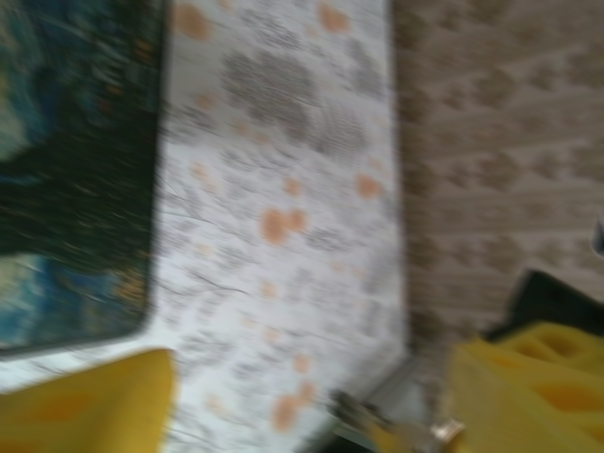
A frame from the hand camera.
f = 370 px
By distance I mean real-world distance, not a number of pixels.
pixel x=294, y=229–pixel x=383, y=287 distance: 25.3 centimeters
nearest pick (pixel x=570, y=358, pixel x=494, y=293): Pixel x=570, y=358
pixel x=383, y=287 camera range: 60.7 centimeters
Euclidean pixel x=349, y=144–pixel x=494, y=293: 37.0 centimeters
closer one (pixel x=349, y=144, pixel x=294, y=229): Pixel x=294, y=229
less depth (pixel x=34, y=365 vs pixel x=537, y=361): Pixel x=537, y=361
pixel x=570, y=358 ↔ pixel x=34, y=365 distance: 26.9 centimeters
